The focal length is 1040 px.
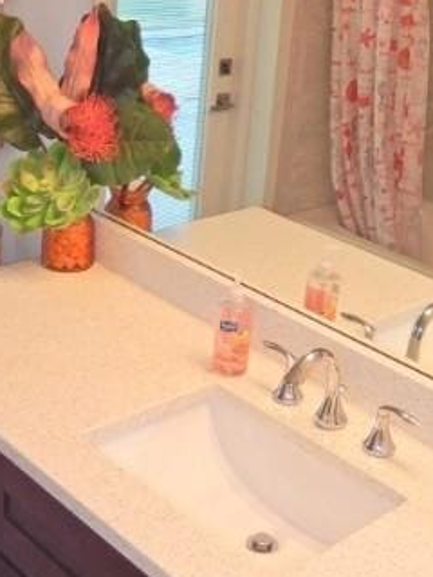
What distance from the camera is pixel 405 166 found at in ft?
5.28

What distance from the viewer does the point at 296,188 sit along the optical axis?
1.78m

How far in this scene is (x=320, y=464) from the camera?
157 cm

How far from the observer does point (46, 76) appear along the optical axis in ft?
6.38

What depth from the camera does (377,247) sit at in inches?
66.1

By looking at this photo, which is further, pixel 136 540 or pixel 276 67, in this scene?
pixel 276 67

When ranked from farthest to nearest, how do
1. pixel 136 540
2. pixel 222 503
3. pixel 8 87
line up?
pixel 8 87
pixel 222 503
pixel 136 540

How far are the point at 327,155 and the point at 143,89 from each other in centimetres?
42

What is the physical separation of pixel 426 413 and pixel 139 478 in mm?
437

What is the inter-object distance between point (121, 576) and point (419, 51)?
0.87m

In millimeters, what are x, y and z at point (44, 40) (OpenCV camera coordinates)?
(-368, -530, 2185)

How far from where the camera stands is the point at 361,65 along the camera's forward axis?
1639mm

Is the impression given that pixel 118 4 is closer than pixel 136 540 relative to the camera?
No

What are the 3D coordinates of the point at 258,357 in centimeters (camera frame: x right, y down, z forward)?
(7, 12, 181)

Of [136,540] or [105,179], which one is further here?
[105,179]

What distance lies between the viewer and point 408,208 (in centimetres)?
162

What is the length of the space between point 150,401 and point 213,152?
0.52 m

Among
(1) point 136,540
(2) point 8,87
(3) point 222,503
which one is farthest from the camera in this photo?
(2) point 8,87

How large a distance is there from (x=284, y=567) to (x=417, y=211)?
56 cm

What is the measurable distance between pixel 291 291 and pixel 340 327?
0.13 metres

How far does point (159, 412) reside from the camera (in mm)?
1653

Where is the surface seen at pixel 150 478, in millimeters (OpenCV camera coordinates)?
(-101, 291, 1646)

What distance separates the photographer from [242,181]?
189 centimetres
